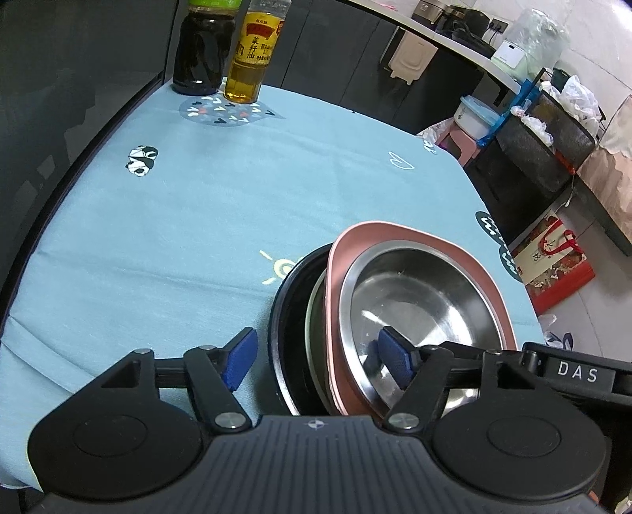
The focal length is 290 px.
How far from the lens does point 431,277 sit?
191 mm

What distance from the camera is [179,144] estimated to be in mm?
285

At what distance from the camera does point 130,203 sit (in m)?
0.220

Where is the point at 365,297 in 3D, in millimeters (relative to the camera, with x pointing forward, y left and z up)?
(181, -31, -20)

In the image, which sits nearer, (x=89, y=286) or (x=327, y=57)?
(x=89, y=286)

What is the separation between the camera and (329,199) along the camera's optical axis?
12.37 inches

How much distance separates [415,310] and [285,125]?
313mm

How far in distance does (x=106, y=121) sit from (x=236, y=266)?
0.442 metres

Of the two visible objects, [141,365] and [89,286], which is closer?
[141,365]

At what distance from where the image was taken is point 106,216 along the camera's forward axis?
8.00 inches

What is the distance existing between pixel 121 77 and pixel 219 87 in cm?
22.8

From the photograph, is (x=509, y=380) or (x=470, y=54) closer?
(x=509, y=380)

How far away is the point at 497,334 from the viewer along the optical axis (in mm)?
165

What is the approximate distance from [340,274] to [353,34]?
5.018ft

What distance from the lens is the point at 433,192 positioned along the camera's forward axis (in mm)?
421

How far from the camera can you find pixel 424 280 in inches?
7.59

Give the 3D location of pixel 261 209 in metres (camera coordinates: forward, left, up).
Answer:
(0.270, 0.050, 0.051)
